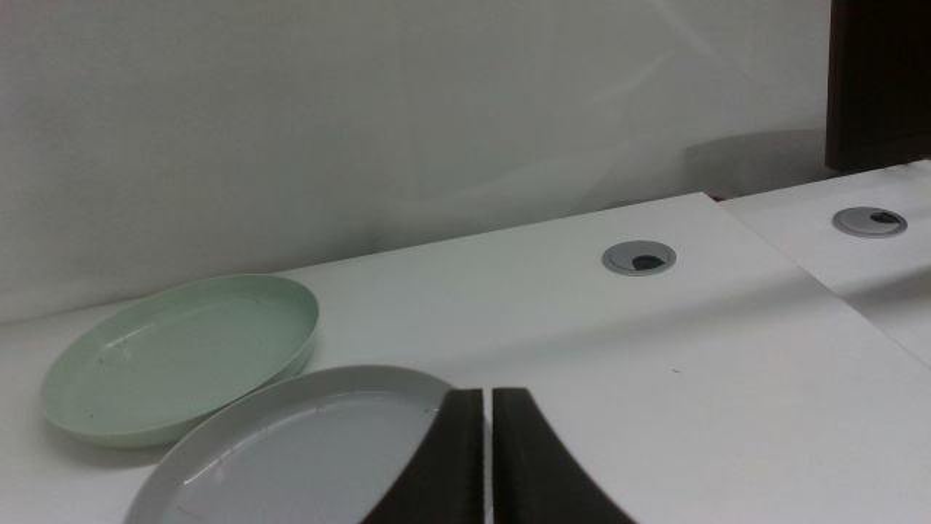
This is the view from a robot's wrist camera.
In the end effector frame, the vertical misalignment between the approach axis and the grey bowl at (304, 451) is 16 cm down.
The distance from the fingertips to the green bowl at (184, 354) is 43 cm.
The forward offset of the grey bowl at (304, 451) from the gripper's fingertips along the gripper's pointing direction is 21 cm.
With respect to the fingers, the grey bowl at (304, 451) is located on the left.
